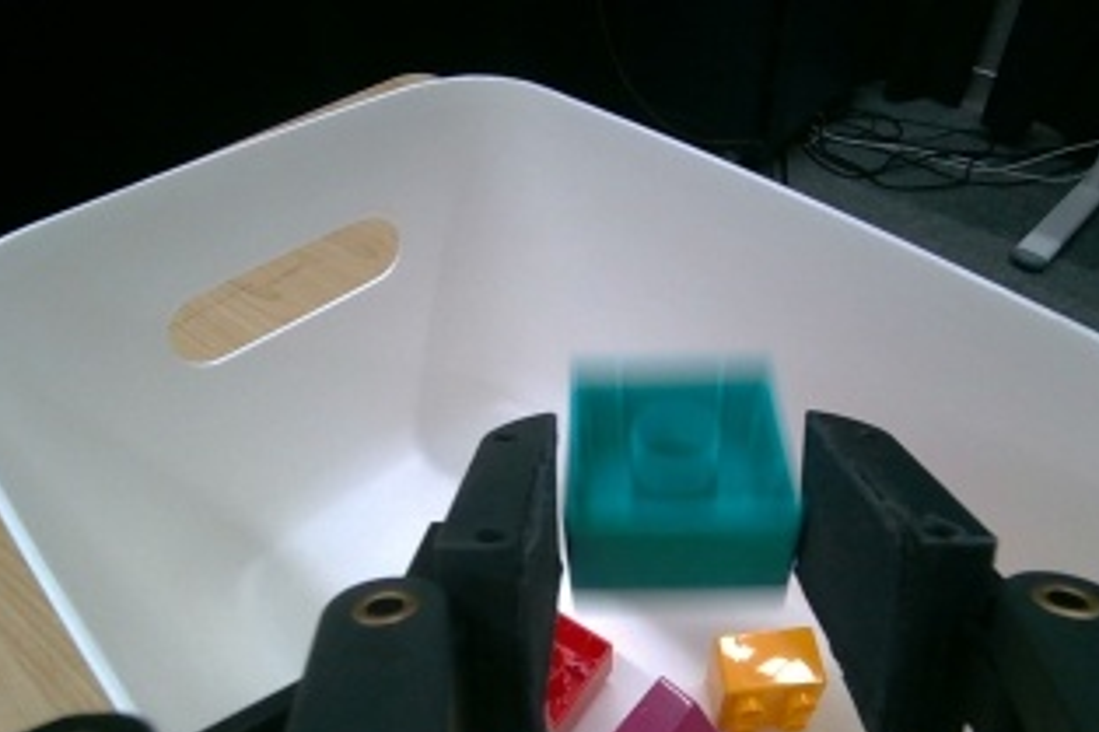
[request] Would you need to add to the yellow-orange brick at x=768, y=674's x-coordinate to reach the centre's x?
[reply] no
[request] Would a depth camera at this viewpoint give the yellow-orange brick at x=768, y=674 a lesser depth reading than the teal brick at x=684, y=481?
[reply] no
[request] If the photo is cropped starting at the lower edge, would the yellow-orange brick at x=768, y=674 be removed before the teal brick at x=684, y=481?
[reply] yes
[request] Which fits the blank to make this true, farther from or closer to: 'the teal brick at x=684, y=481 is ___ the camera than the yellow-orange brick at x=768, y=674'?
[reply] closer to
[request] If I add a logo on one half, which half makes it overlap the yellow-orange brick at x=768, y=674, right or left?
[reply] right
